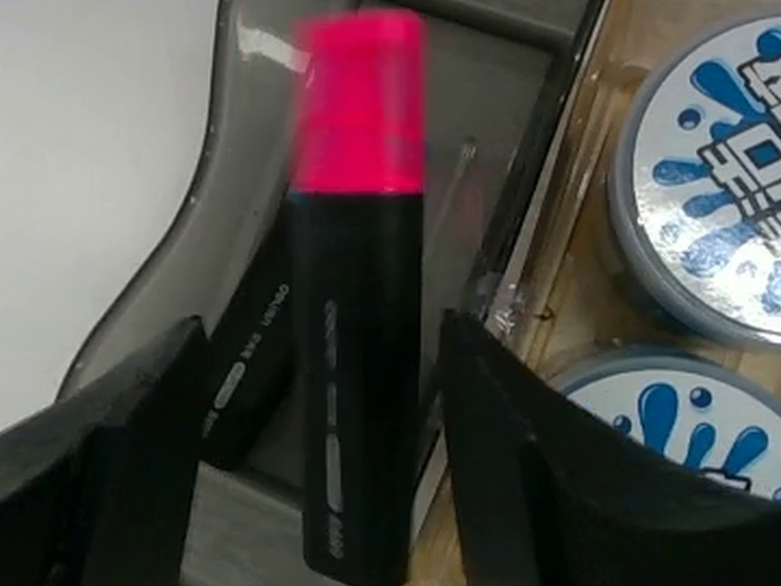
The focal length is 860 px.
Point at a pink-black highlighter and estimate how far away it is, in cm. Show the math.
Position in the image: (361, 146)
Edges: (293, 300), (419, 300)
Size in the image = 419 − 293 = 126 px
Real size ≈ 2.1 cm
Distance from the camera = focal length × real size ÷ size in the image = 860 × 2.1 ÷ 126 = 14.3 cm
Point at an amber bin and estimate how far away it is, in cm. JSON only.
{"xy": [589, 309], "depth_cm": 18.7}
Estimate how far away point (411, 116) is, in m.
0.144
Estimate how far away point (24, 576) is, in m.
0.068
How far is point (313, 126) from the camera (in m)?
0.142
